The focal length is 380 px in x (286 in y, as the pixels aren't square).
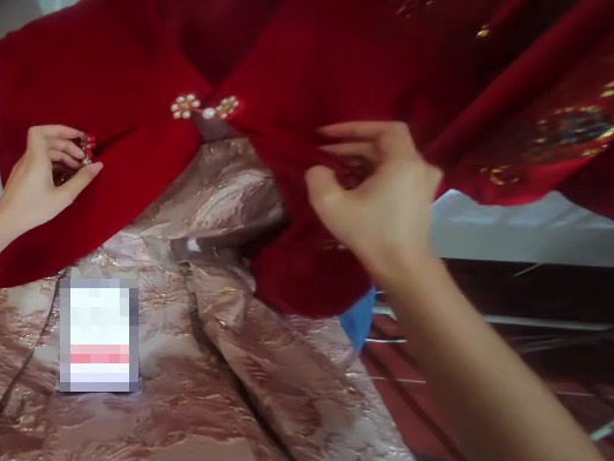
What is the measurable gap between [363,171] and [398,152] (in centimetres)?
3.2

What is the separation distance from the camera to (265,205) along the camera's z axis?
433 mm

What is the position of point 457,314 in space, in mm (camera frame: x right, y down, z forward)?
(86, 73, 322)

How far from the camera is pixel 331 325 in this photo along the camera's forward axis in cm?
51.0

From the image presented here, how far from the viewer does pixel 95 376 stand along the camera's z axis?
12.70 inches

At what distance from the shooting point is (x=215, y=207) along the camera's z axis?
0.401 metres

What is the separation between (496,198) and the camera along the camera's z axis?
0.406 m

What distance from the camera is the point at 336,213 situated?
31.8 centimetres

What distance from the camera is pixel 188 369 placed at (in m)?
0.360

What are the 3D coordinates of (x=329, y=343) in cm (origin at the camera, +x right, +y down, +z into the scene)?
(2.8, 16.4, 48.2)

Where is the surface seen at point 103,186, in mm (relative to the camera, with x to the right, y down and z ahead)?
(-172, -62, 342)

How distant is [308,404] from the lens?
0.372 metres

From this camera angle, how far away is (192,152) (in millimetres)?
375
